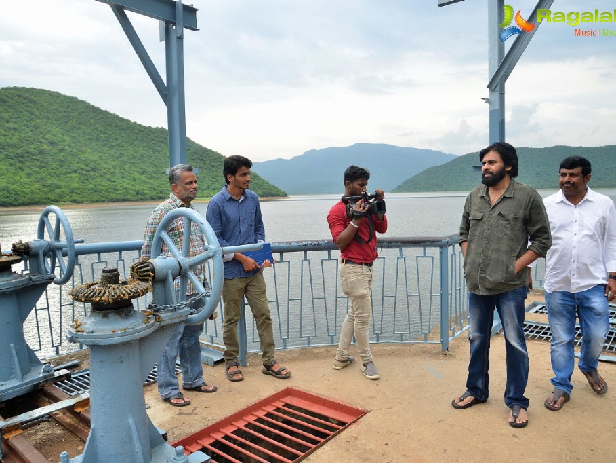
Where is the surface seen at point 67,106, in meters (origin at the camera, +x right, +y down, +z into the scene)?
(-26.16, -13.52, 48.02)

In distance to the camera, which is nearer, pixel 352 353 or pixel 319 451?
pixel 319 451

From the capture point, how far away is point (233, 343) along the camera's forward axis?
369cm

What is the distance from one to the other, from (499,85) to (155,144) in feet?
158

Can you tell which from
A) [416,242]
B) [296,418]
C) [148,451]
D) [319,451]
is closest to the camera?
[148,451]

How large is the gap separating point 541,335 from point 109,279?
4.41 metres

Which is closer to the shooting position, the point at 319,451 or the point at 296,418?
the point at 319,451

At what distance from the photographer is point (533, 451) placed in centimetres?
250

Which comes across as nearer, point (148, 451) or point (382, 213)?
point (148, 451)

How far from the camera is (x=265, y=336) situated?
3.70 meters

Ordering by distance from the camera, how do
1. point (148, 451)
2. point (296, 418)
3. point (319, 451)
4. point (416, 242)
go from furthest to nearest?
point (416, 242), point (296, 418), point (319, 451), point (148, 451)

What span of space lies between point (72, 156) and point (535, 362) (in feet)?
136

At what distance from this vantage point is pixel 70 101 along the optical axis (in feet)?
163

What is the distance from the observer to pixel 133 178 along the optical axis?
124 ft

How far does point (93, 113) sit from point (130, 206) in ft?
78.1

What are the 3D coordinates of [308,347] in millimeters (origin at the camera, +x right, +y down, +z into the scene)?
(1, 1166, 4422)

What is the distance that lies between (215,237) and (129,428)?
0.94 meters

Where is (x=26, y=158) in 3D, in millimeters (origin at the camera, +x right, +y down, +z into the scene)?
(-21899, -5655, 34342)

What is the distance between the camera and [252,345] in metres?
5.14

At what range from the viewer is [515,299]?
281cm

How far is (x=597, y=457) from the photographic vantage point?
7.94 ft

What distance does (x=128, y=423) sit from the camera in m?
1.98

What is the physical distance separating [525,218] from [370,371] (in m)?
1.71
